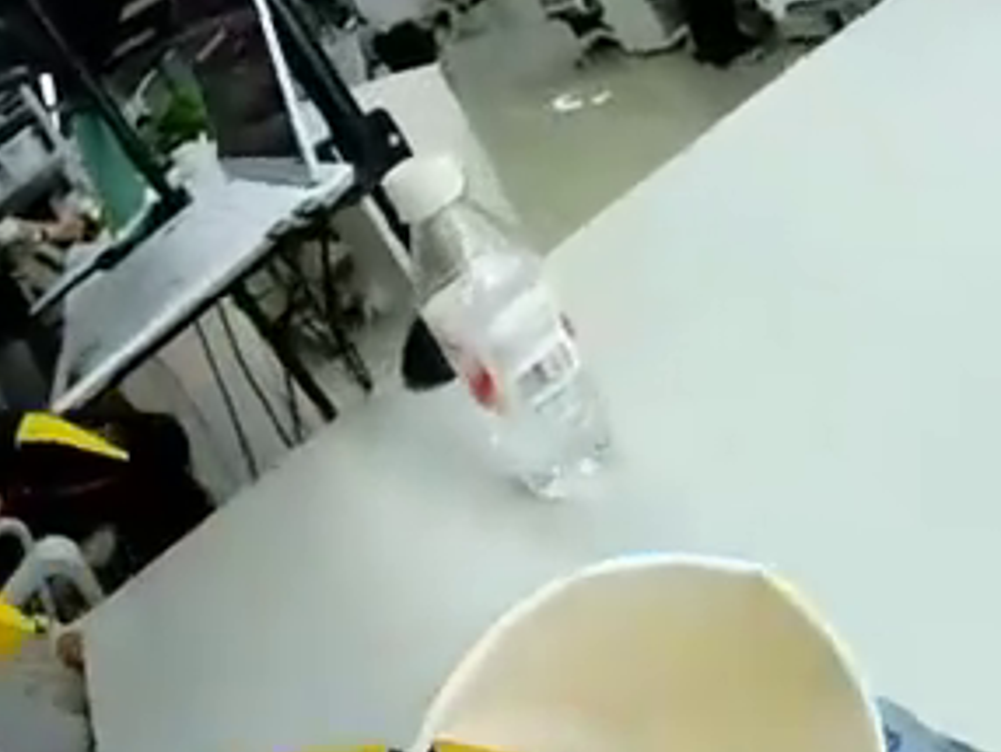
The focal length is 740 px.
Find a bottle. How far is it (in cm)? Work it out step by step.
Location: (491, 316)
Endpoints: (443, 347), (549, 294)
Size in the image = √((549 − 443)² + (347 − 294)²) = 119 px
Physical size ≈ 5.1 cm
Distance = focal length × physical size / size in the image = 740 × 5.1 / 119 = 31.7 cm
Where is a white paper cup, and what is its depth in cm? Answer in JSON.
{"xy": [680, 683], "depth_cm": 10.6}
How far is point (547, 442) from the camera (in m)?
0.338
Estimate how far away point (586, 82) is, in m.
3.771
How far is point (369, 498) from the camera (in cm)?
44.9
